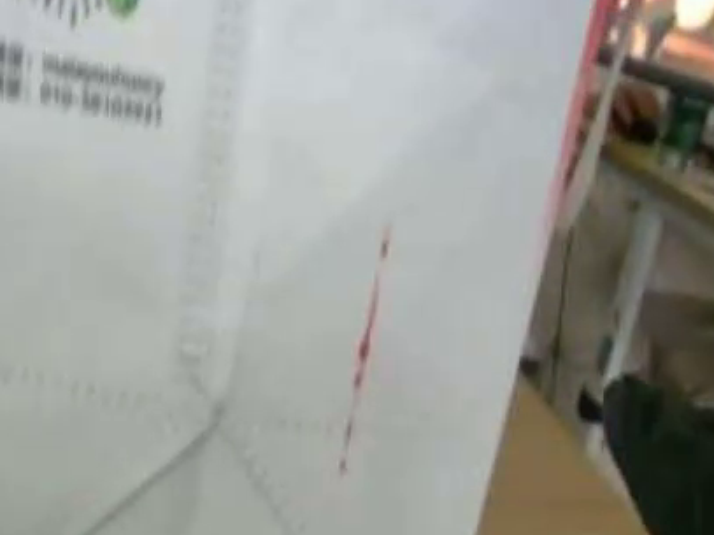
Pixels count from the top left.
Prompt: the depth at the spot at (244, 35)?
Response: 0.241 meters.

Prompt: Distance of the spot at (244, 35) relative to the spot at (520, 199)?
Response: 0.090 meters.

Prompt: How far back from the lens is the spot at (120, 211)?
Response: 0.239 meters.

